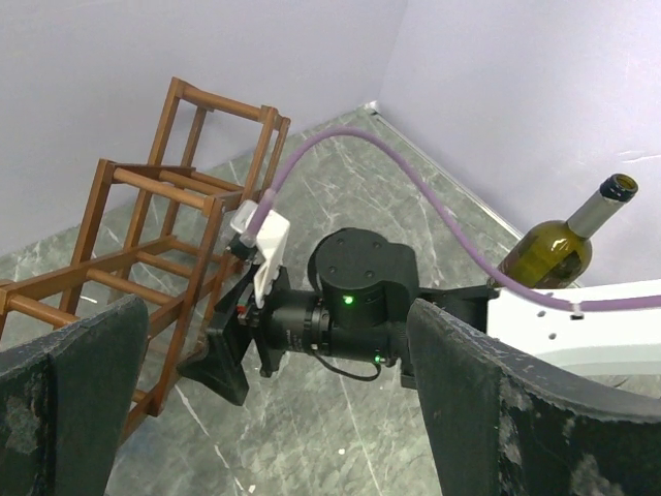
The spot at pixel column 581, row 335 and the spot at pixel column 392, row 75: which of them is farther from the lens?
The spot at pixel column 392, row 75.
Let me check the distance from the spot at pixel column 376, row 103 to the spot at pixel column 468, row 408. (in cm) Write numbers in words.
Ninety-four centimetres.
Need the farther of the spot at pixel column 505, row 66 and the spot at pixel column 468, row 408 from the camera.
The spot at pixel column 505, row 66.
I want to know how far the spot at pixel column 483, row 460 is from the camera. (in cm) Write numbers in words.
Nine centimetres.
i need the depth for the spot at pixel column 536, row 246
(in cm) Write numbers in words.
Fifty-three centimetres.
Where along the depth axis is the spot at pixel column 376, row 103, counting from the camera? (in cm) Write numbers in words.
Ninety-seven centimetres.
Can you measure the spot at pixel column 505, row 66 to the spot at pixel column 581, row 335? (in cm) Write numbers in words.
Fifty-seven centimetres.
